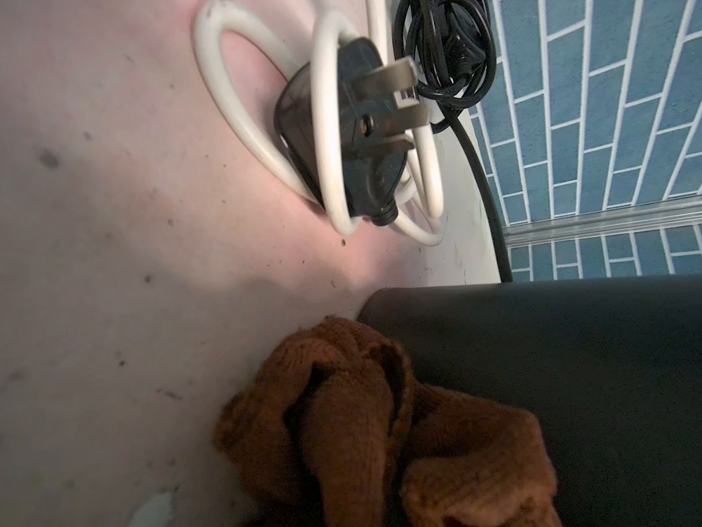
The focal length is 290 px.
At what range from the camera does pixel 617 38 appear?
33.4 cm

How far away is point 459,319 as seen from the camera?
0.345 ft

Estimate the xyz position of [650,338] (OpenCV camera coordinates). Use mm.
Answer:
(81, 19, 76)

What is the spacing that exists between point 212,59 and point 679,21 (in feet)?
1.570

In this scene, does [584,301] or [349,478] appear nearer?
[349,478]

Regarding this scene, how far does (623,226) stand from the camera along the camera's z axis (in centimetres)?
52.0

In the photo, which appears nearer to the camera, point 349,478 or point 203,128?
point 349,478

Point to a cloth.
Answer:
(358, 411)

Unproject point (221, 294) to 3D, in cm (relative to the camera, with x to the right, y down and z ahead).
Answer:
(-3.6, 0.8, 8.2)

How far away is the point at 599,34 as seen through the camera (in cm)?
33.4

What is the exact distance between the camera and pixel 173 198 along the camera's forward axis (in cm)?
7.5

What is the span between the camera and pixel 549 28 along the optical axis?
341mm

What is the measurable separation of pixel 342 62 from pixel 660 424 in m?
0.117

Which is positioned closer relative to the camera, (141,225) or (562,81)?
(141,225)

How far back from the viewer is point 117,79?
68 millimetres

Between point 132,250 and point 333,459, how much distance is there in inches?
2.41

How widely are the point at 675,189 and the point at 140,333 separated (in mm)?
711

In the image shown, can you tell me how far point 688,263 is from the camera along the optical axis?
45.8 centimetres
